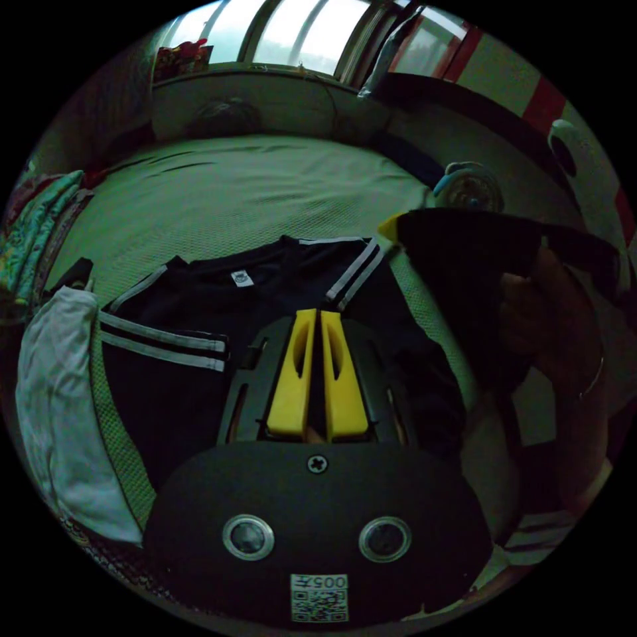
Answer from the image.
<question>does the camera sit more than 60cm from the dark cloth at (x=464, y=265)
(Y/N)</question>
<answer>N.</answer>
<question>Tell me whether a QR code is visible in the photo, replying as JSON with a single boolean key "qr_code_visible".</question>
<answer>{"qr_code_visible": true}</answer>
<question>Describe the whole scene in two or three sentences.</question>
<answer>A dark short-sleeved top with white stripes on its sleeves is laid out on a bed with a pale green cover, in a dimly lit room with windows at the back. A gripper reaches in from the bottom of the view, and a person's hand and arm are visible on the right. Other folded fabrics and a white cloth lie along the left side.</answer>
<question>Give the depth of the point at (x=281, y=162) relative to the camera. I need it in centimeters. Answer in a sentence.</question>
<answer>That's 61.6cm.</answer>
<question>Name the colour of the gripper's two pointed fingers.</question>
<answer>The gripper's two pointed fingers are yellow.</answer>
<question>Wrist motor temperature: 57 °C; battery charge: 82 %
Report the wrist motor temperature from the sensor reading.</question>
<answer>The wrist motor temperature is 57 °C.</answer>
<question>Please report the distance between the lens and the point at (x=283, y=291). I need it in centimeters. Answer in a sentence.</question>
<answer>The point at (x=283, y=291) sits about 32.2cm away.</answer>
